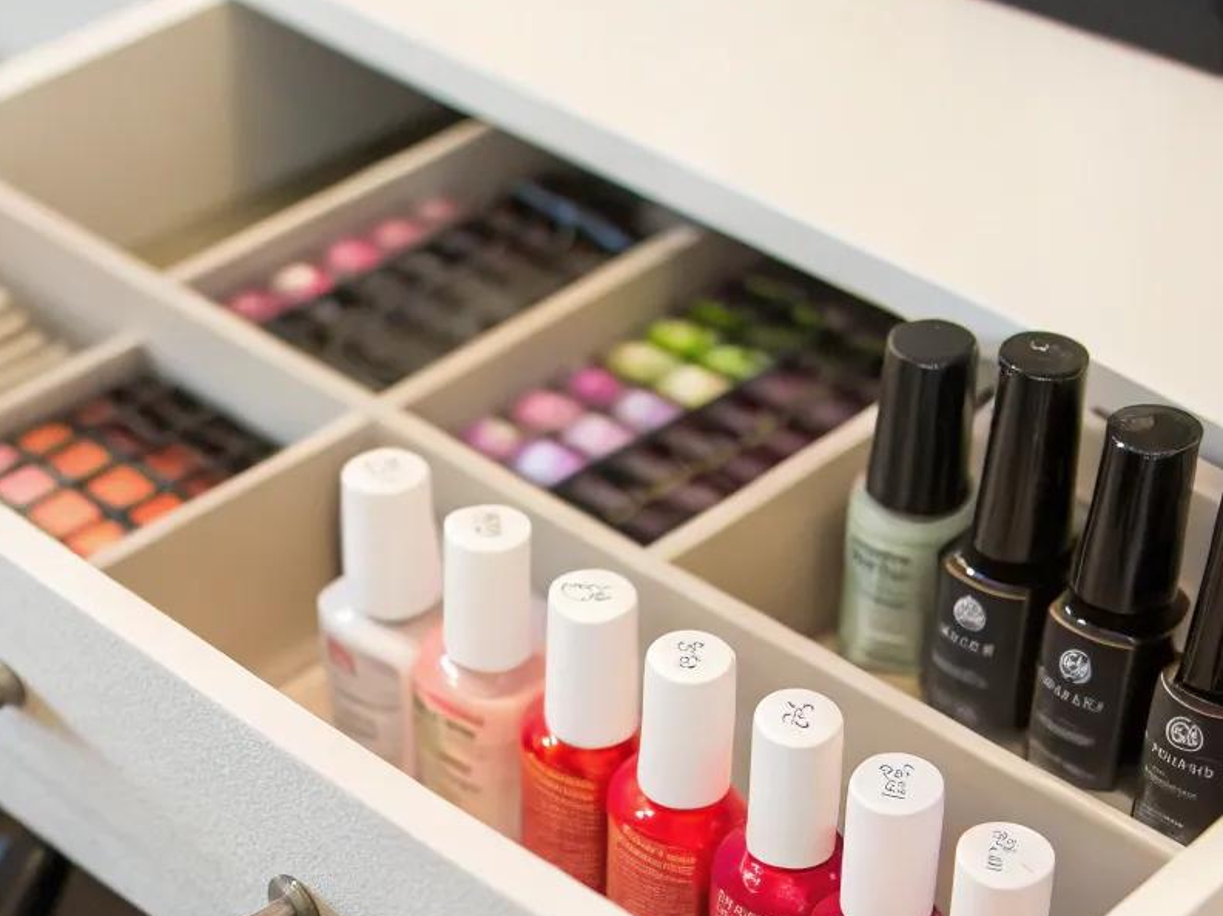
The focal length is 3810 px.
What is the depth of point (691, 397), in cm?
82.1
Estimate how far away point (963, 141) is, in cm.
79.0
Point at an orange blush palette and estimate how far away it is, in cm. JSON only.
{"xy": [113, 461], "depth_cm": 81.7}
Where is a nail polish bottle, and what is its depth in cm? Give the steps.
Position in the image: (1009, 542)
Edge pixels: (970, 722), (1051, 333)
Apparent span = √((1051 − 970)² + (722 − 333)²) = 397 px
Actual span ≈ 7.4 cm
Depth = focal length × actual span / apparent span = 3810 × 7.4 / 397 = 71.0 cm
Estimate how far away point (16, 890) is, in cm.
82.1
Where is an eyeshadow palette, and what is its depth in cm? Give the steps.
Position in the image: (696, 404)
Edge pixels: (520, 475), (890, 319)
Apparent span = √((890 − 520)² + (475 − 319)²) = 402 px
Actual span ≈ 8.6 cm
Depth = focal length × actual span / apparent span = 3810 × 8.6 / 402 = 81.5 cm
